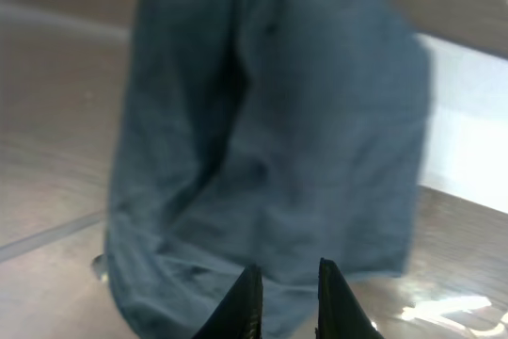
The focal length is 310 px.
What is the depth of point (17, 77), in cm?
19.2
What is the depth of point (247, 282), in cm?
7.9
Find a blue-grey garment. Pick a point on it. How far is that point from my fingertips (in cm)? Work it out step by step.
Where the fingertips would meet: pixel (276, 280), depth: about 9.5 cm
Blue-grey garment: pixel (268, 156), depth: about 13.3 cm
Forward = object depth - fingertip depth = 13.3 - 9.5 = 3.8 cm
Right of the fingertips: about -0.4 cm
Down from the fingertips: about -4.0 cm
Total distance = sqrt(forward^2 + right^2 + down^2) = sqrt(3.8^2 + (-0.4)^2 + (-4.0)^2) = 5.5 cm
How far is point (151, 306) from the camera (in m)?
0.153
